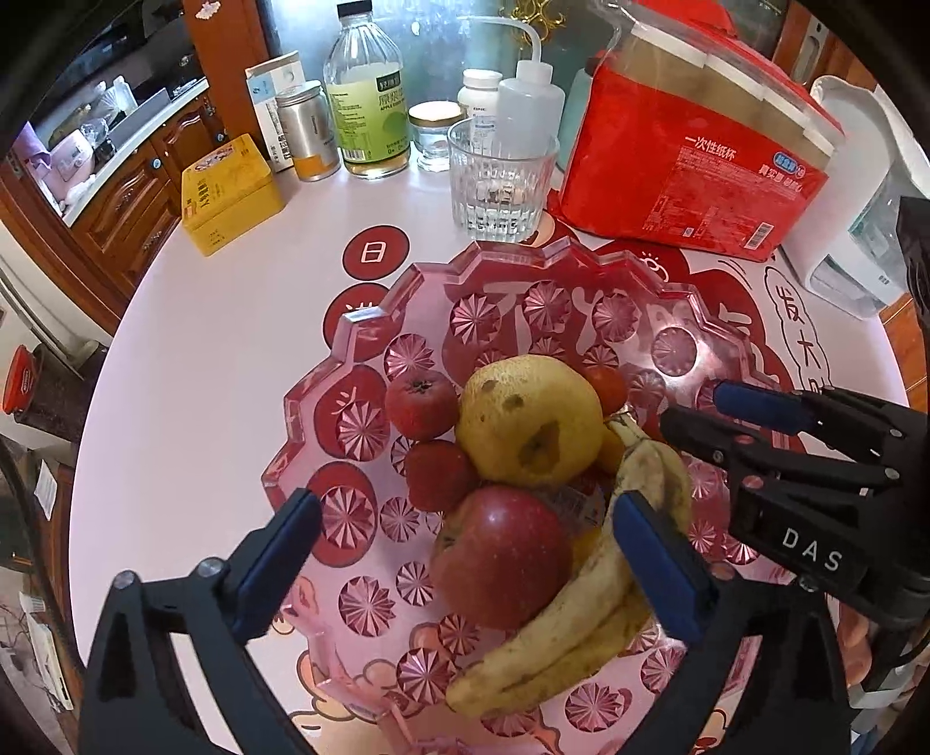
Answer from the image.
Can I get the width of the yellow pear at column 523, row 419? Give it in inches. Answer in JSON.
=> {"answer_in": 2.8}
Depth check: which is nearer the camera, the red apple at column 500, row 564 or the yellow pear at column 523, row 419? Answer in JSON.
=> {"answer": "red apple"}
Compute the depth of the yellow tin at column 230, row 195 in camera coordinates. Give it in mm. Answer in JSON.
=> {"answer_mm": 250}
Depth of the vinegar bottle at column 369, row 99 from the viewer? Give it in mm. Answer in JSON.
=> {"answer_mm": 226}
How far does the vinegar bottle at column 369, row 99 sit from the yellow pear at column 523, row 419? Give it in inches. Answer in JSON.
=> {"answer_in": 11.8}
